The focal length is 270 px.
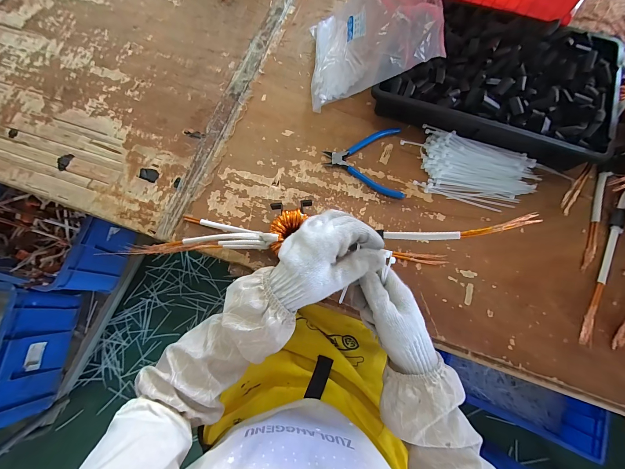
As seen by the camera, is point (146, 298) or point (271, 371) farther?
point (146, 298)

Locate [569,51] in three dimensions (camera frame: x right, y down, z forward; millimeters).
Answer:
(421, -299, 443)

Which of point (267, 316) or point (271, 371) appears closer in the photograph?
point (267, 316)

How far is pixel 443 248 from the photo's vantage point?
428mm

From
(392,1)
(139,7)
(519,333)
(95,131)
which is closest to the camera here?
(519,333)

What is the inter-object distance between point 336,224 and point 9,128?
649 millimetres

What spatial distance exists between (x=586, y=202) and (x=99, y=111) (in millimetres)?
871

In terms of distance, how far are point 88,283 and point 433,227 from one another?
104.3 centimetres

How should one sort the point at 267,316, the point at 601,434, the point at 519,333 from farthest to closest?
the point at 601,434
the point at 519,333
the point at 267,316

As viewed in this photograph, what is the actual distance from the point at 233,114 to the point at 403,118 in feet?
1.002

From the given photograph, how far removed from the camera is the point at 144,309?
3.694ft

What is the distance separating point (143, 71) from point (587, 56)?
77.8 cm

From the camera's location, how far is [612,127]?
0.410 m

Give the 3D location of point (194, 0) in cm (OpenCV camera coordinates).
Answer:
(-25.6, -50.6, 58.5)

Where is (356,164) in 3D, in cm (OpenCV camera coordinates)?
(7.6, -12.2, 47.0)

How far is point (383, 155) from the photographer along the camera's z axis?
1.561 feet

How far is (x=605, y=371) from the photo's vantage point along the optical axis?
0.376 meters

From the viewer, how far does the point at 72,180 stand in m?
0.468

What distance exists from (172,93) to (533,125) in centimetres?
62.2

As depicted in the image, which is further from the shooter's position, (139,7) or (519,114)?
(139,7)

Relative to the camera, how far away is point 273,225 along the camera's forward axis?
39.6 centimetres

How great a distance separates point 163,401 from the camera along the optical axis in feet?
0.956

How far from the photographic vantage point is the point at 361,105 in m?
0.506
